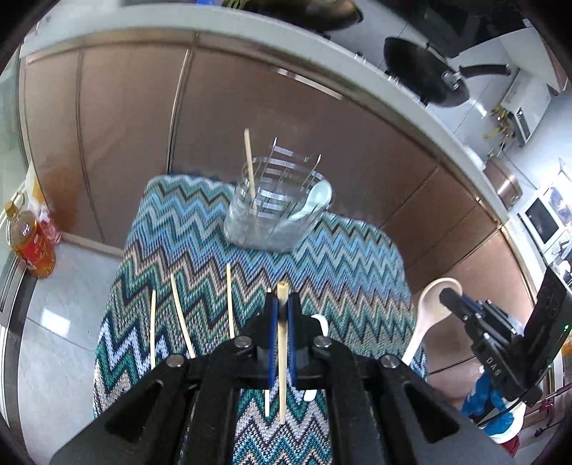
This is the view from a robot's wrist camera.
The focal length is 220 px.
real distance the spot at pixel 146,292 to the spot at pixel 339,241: 39.0 cm
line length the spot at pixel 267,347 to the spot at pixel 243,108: 37.2 cm
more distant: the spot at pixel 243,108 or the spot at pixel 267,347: the spot at pixel 243,108
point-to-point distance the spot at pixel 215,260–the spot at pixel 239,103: 27.0 cm
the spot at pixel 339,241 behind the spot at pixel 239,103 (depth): 15.9 cm
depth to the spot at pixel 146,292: 25.7 cm
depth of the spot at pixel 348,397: 5.4 cm
